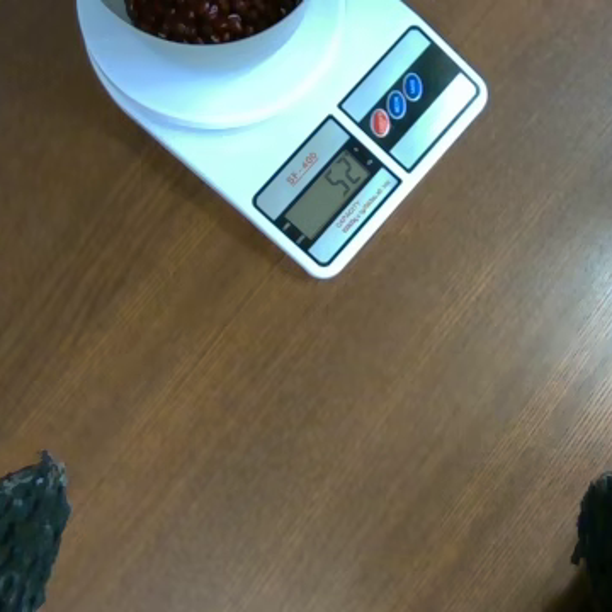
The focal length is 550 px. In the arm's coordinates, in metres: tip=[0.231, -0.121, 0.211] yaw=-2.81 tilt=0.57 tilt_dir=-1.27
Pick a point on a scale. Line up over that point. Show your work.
Scale: pixel (310, 113)
Where the gripper would land: (321, 409)
Offset right in the picture ≈ -0.008 m
Offset up in the picture ≈ 0.164 m
Picture right, in the arm's axes = (cos(yaw), sin(yaw)) = (cos(-2.81), sin(-2.81)) = (-0.946, -0.326)
Picture up, in the arm's axes = (-sin(yaw), cos(yaw)) = (0.326, -0.946)
Move = offset right · picture right + offset up · picture up = -0.008 · (-0.946, -0.326) + 0.164 · (0.326, -0.946) = (0.061, -0.153) m
New position = tip + move = (0.231, -0.121) + (0.061, -0.153) = (0.292, -0.274) m
Length of the move = √(0.061² + (-0.153)²) = 0.165 m
Lined up before the move (within 0.02 m)? 0.165 ≥ 0.02, so no
